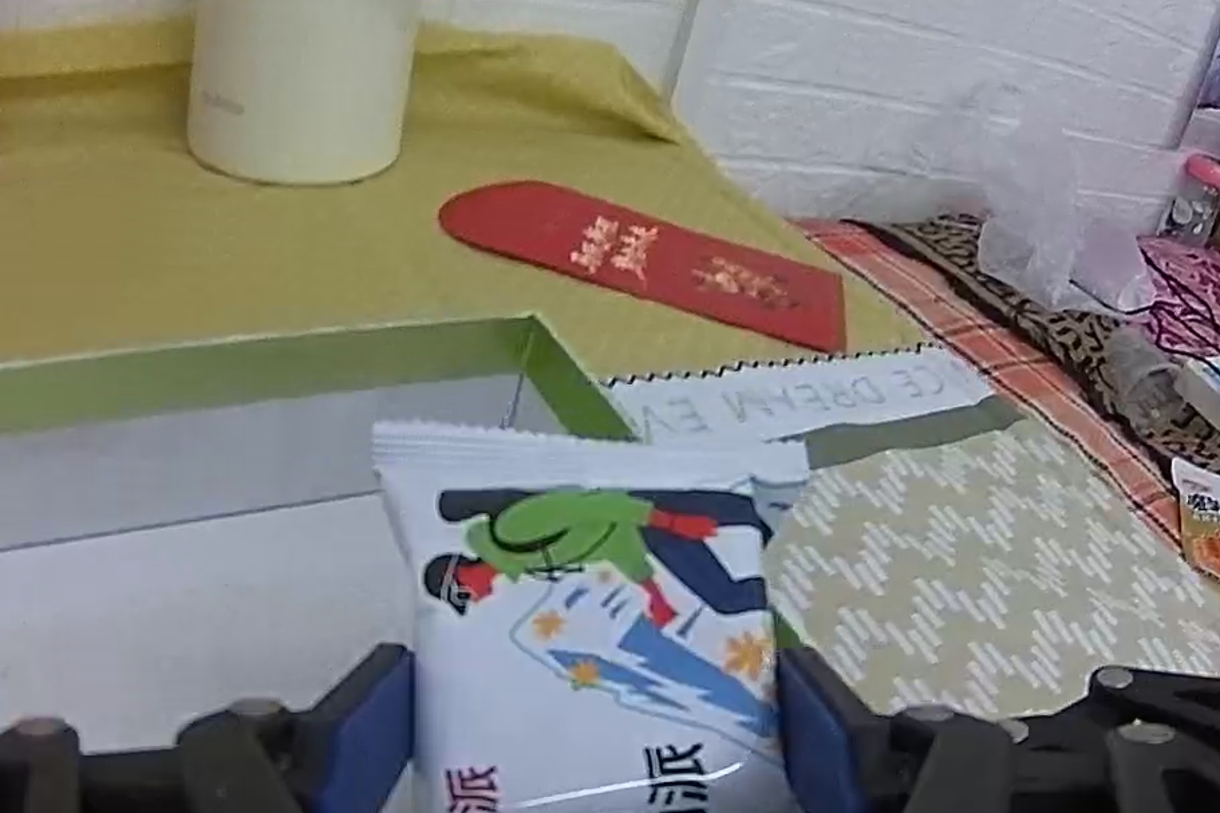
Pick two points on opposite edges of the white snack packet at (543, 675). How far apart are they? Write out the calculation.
True size ~ 5.2 cm
Endpoints: (415, 683), (775, 662)
Apparent size = sqrt((775 - 415)**2 + (683 - 662)**2) = 361 px
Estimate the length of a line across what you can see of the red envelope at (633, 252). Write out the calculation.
True size ~ 23.1 cm
Endpoints: (451, 197), (845, 316)
Apparent size = sqrt((845 - 451)**2 + (316 - 197)**2) = 412 px
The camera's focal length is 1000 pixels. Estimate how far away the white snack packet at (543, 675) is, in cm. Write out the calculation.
Depth = focal length * true size / apparent size = 1000 * 5.2 / 361 = 14.4 cm
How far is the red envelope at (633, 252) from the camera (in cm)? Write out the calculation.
Depth = focal length * true size / apparent size = 1000 * 23.1 / 412 = 56.1 cm
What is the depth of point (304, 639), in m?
0.281
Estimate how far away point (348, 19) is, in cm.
48.8
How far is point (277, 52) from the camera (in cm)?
48.6
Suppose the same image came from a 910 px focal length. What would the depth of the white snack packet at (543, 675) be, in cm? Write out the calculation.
Depth = focal length * true size / apparent size = 910 * 5.2 / 361 = 13.1 cm
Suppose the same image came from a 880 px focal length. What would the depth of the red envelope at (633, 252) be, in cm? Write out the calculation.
Depth = focal length * true size / apparent size = 880 * 23.1 / 412 = 49.3 cm
